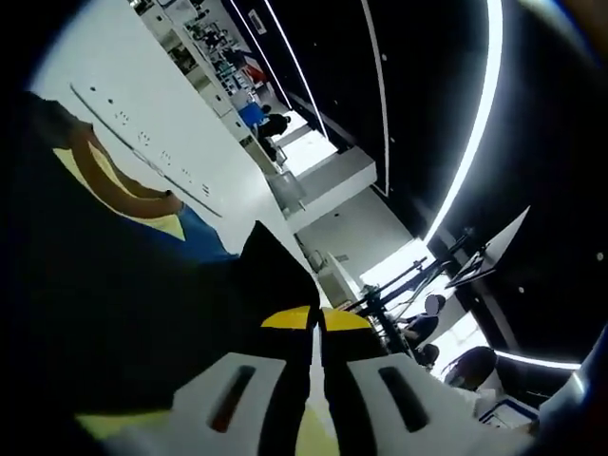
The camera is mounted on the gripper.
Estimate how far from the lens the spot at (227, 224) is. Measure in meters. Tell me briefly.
0.27 m or so.
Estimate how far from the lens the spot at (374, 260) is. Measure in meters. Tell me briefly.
4.39 m or so.
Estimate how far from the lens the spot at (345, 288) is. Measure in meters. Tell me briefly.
1.90 m or so.
